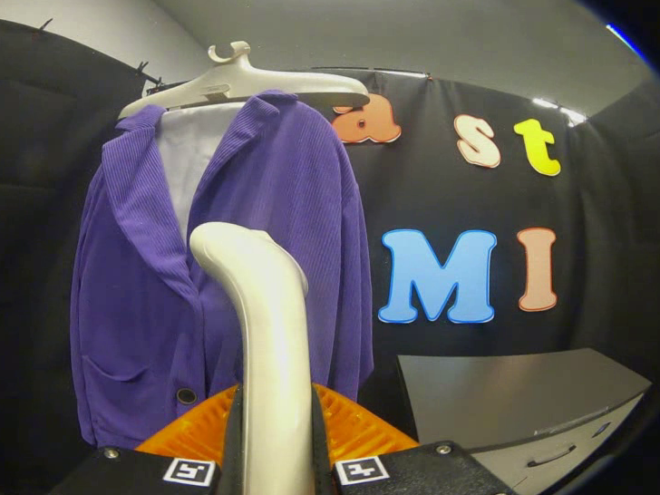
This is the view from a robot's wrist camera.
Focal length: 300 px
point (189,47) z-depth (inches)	71.4
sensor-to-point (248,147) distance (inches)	11.0
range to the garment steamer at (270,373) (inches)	4.3
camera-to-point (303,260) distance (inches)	10.7
